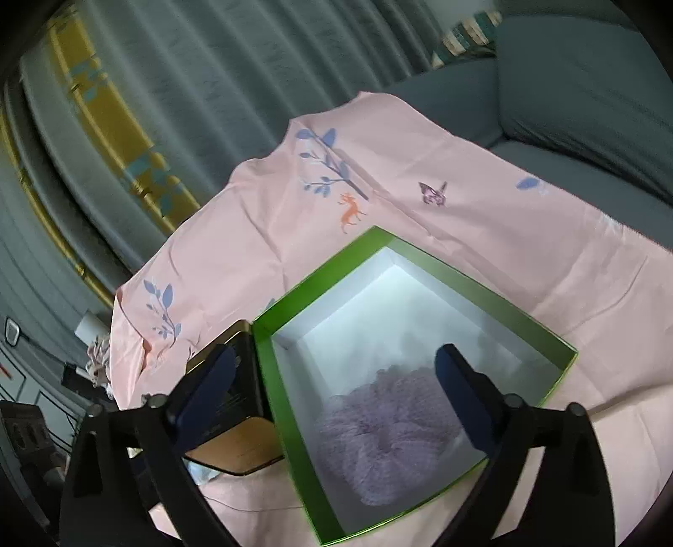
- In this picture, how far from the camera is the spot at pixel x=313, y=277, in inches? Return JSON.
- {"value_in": 12.6}
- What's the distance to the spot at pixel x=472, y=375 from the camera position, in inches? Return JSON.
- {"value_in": 3.1}
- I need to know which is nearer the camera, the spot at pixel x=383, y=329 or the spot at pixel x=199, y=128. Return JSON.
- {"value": "spot at pixel x=383, y=329"}
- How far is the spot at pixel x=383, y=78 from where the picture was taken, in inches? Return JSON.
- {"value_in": 32.7}
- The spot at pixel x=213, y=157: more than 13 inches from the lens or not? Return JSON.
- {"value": true}
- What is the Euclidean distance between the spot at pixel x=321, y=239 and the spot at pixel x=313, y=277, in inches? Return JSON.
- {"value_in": 7.8}
